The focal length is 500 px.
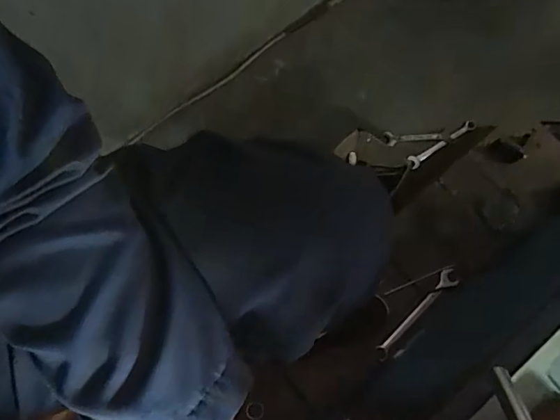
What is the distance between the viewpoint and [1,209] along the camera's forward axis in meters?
0.283

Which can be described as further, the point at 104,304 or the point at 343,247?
the point at 343,247

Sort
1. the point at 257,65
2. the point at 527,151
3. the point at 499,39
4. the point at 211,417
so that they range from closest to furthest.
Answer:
the point at 211,417 → the point at 527,151 → the point at 257,65 → the point at 499,39

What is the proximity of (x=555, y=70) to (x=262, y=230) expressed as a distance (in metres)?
1.224

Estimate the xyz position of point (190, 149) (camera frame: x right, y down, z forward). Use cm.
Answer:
(-6.8, -4.6, 38.3)

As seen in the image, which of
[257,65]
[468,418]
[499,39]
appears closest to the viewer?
[468,418]

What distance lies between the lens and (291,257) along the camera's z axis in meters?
0.342

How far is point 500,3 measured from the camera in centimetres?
115.4

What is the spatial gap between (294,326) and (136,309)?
4.51 inches

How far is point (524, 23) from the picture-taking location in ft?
3.925

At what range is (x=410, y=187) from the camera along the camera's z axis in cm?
96.0

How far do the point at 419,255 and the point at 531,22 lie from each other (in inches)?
27.23

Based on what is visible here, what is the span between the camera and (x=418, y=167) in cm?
105.9

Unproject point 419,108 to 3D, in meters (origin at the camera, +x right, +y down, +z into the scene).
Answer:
(0.349, -0.255, 1.256)

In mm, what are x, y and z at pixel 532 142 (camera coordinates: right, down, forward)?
(465, -124, 926)

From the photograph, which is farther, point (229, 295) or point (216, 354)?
point (229, 295)

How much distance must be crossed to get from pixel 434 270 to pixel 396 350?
0.165m

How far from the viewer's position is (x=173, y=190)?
0.355 m

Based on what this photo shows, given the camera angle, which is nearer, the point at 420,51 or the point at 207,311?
the point at 207,311

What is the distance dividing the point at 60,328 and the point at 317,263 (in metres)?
0.166

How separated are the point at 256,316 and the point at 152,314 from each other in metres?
0.079

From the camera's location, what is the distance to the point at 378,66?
117.7 centimetres

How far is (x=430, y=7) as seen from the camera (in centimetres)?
115.0
